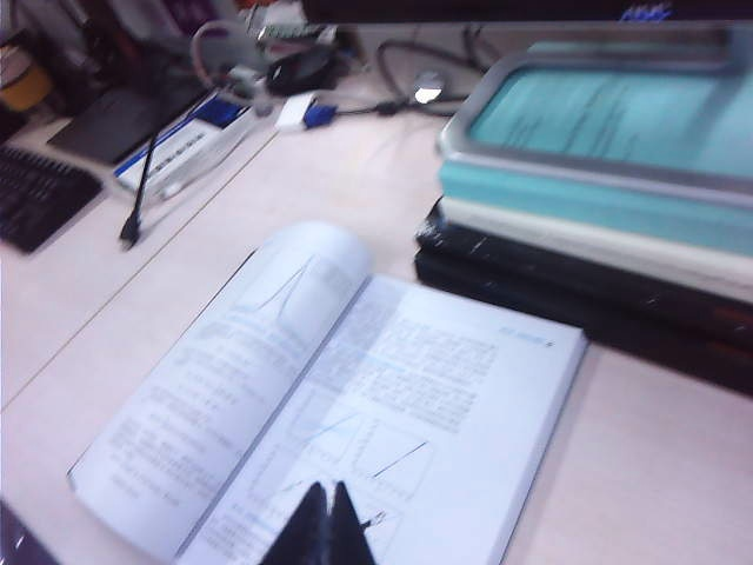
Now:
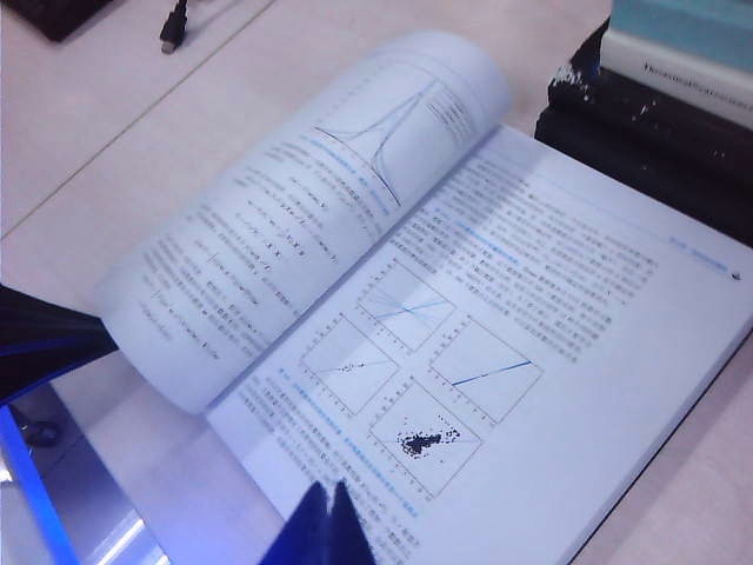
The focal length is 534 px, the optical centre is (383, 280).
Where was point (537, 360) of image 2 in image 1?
[430, 440]
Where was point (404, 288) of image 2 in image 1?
[323, 411]
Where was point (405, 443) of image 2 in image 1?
hidden
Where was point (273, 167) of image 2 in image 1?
[203, 342]
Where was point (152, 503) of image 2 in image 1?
out of view
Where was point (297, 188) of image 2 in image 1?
[223, 354]
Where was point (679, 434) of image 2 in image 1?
[542, 469]
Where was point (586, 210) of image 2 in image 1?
[443, 320]
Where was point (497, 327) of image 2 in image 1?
[397, 423]
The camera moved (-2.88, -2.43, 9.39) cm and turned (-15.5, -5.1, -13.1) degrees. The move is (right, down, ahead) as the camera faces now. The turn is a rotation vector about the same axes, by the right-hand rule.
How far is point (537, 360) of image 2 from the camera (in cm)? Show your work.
Same point in image 1: (430, 440)
Lens distortion: small
With the camera's turn undone = (430, 440) rotated by (15.5, 5.1, 13.1) degrees = (455, 304)
Disparity in x = 455 − 537 = -82 px
Pixels from centre = 455 − 383 = 72 px
Depth = (focal length × move right − pixels from centre × move ahead) / disparity = (534 × (-2.88) − 72 × 9.39) / (-82) = (-1537.92 − 676.08) / (-82) = -2214 / (-82) = 27.0 cm
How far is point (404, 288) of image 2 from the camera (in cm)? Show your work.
Same point in image 1: (323, 411)
Lens distortion: small
With the camera's turn undone = (323, 411) rotated by (15.5, 5.1, 13.1) degrees = (361, 254)
Disparity in x = 361 − 404 = -43 px
Pixels from centre = 361 − 383 = -22 px
Depth = (focal length × move right − pixels from centre × move ahead) / disparity = (534 × (-2.88) − (-22) × 9.39) / (-43) = (-1537.92 − (-206.58)) / (-43) = -1331.34 / (-43) = 31.0 cm
